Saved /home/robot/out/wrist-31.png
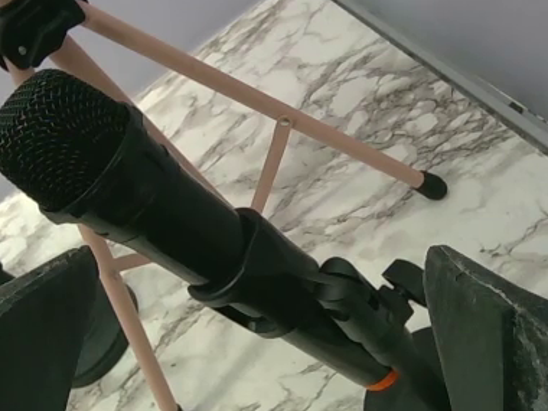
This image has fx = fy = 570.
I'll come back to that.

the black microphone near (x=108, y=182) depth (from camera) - 0.188 m
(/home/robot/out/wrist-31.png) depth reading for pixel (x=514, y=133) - 0.464 m
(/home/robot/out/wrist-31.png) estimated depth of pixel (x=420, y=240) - 0.450 m
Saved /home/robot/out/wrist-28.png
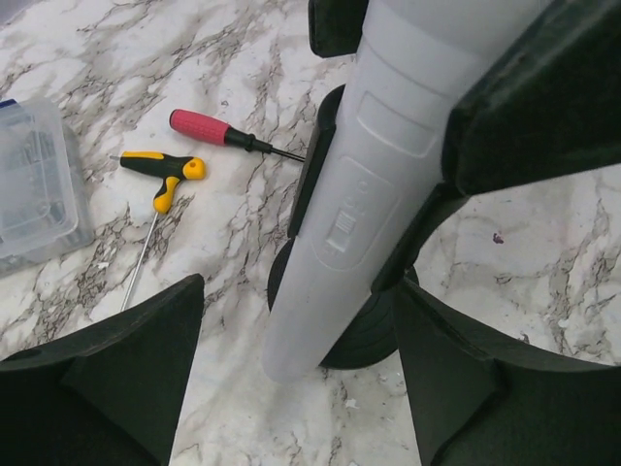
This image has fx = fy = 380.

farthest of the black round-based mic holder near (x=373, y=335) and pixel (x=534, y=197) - pixel (x=534, y=197)
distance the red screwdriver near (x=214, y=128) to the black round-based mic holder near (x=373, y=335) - 0.220 m
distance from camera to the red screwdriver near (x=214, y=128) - 0.334 m
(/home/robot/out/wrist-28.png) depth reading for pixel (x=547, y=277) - 0.291 m
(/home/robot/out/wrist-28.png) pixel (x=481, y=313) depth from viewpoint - 0.282 m
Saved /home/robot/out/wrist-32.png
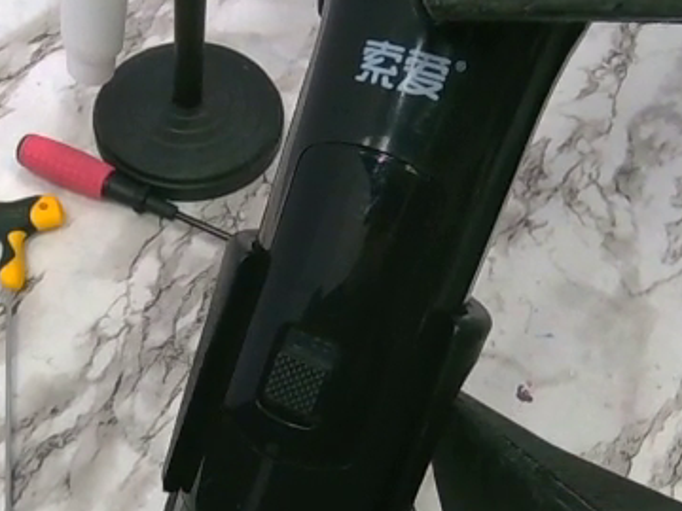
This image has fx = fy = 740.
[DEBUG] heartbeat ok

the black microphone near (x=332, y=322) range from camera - 0.111 m
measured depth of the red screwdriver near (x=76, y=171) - 0.396 m
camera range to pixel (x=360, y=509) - 0.119 m
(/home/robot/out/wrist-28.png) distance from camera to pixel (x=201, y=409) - 0.264 m
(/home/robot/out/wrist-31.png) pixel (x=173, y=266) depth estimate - 0.226 m
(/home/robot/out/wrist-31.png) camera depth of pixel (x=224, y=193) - 0.593 m
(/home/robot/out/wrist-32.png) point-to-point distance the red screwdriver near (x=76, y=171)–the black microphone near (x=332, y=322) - 0.324 m
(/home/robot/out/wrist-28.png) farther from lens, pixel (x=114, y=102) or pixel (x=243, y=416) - pixel (x=114, y=102)
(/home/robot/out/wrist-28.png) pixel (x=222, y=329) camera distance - 0.285 m
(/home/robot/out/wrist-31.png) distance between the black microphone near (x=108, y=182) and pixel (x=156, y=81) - 0.638 m
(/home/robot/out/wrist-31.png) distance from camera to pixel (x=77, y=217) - 0.193 m
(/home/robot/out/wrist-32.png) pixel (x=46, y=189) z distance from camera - 0.407 m
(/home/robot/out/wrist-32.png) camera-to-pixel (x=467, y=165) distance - 0.111 m
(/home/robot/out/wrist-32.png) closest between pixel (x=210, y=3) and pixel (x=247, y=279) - pixel (x=247, y=279)
